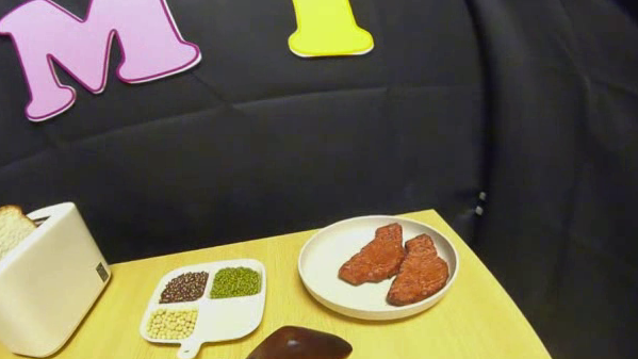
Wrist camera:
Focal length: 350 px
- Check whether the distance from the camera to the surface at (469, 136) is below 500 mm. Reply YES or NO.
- NO.
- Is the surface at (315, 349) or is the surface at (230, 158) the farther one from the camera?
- The surface at (230, 158).
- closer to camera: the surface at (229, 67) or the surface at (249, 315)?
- The surface at (249, 315).
